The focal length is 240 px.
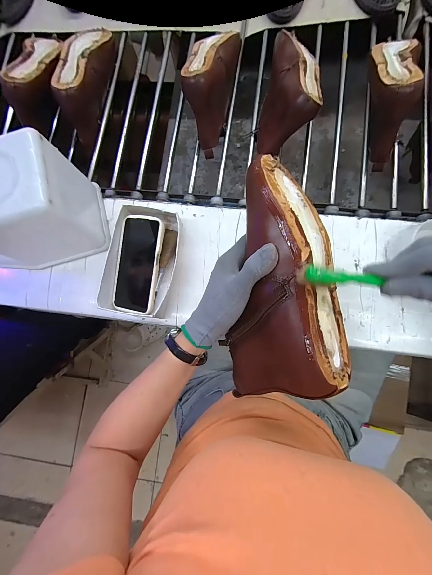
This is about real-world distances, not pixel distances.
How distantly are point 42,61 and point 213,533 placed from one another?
80.7 cm

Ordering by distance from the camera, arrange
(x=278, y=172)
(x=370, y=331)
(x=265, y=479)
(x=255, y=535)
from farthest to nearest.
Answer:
(x=370, y=331)
(x=278, y=172)
(x=265, y=479)
(x=255, y=535)

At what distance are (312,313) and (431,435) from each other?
4.575 ft

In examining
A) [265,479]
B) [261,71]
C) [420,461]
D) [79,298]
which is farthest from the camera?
[420,461]

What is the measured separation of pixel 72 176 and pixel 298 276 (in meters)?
0.41

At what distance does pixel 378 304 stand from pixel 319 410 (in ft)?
0.67

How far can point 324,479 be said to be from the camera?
20.4cm

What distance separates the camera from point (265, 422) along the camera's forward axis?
31.8 cm

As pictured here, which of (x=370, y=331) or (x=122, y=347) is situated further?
(x=122, y=347)

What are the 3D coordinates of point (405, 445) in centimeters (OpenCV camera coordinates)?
(86.3, 72.1, 110.8)

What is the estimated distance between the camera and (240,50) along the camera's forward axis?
54.6 cm

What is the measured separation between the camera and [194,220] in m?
0.47

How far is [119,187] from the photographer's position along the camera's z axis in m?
0.55

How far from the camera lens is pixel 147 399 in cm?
27.4

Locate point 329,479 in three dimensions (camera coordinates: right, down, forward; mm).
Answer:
(96, 163, 206)

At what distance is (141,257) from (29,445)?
151.8cm

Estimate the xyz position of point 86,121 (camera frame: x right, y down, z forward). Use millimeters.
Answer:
(-286, -369, 540)

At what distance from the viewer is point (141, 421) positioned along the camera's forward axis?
0.902 ft

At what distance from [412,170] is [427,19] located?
0.34 metres

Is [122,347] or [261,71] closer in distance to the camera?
[261,71]

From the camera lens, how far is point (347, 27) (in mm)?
549

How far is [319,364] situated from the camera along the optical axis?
0.20 m

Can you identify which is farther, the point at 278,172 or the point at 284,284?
the point at 278,172
